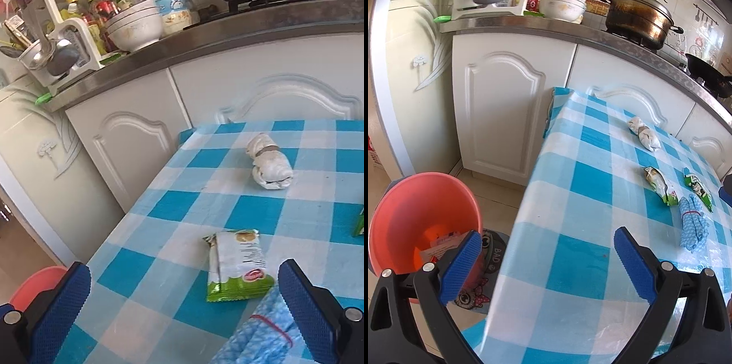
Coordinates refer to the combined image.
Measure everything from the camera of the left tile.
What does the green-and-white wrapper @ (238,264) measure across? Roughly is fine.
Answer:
5 cm
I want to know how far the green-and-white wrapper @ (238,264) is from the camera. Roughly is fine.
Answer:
20 cm
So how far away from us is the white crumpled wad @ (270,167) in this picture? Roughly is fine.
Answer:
27 cm
